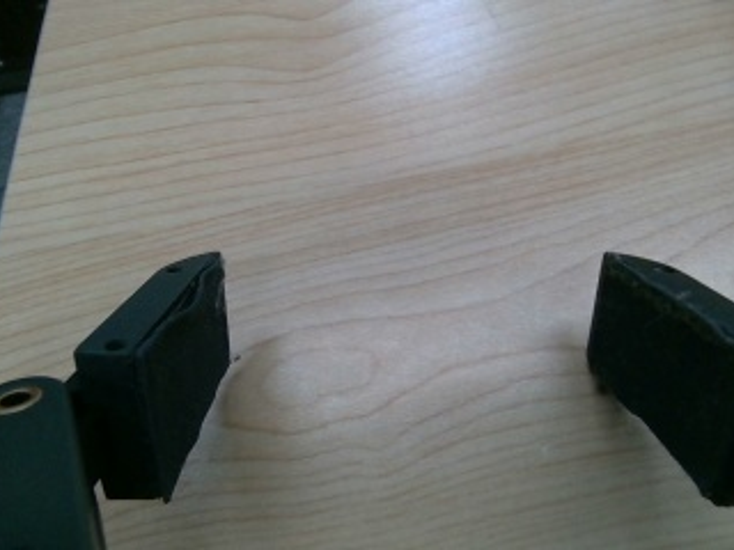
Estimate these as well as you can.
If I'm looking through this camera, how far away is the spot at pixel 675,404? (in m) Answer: It's roughly 0.071 meters from the lens.
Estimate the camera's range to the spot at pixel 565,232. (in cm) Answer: Approximately 12.0 centimeters.
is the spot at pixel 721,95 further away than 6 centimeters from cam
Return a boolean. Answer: true
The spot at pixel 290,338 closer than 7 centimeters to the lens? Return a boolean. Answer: false
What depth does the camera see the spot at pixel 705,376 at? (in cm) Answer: 6.6 centimeters from the camera.
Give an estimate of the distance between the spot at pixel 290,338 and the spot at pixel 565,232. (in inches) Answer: The distance is about 2.8 inches.
